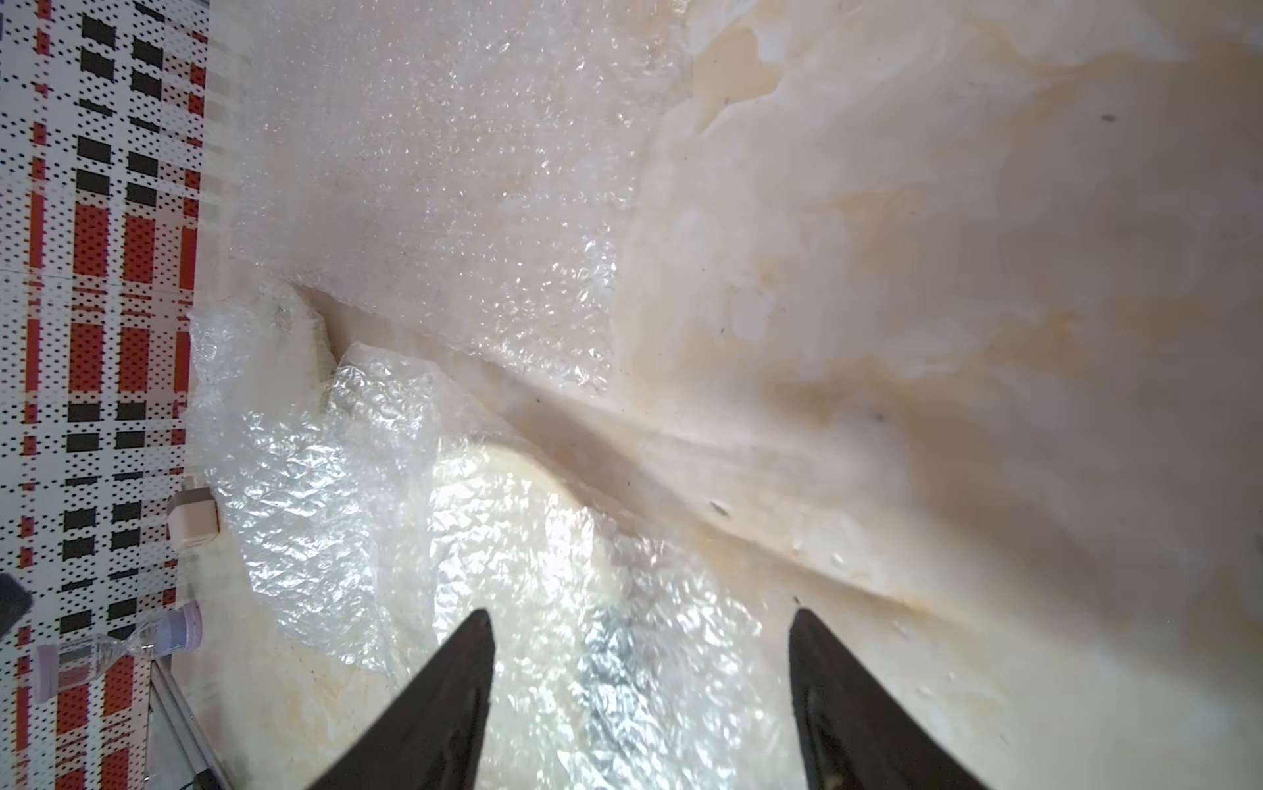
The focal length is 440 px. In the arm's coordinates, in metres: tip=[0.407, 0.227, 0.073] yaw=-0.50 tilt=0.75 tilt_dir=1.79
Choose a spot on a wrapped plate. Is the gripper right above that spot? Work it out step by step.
Wrapped plate: pixel (547, 548)
Where the gripper would land: (733, 564)
Gap right in the picture ≈ -0.058 m
Gap up in the picture ≈ 0.002 m
Picture right, in the arm's axes = (cos(yaw), sin(yaw)) = (cos(-0.50), sin(-0.50)) = (0.878, -0.479)
Picture up, in the arm's axes = (-sin(yaw), cos(yaw)) = (0.479, 0.878)
Move = gap right × picture right + gap up × picture up = -0.058 × (0.878, -0.479) + 0.002 × (0.479, 0.878) = (-0.050, 0.030) m
Goal = tip + move = (0.407, 0.227) + (-0.050, 0.030) = (0.357, 0.257) m
Distance to move = √((-0.050)² + 0.030²) = 0.058 m
Lined up (within 0.02 m)? 0.058 ≥ 0.02, so no
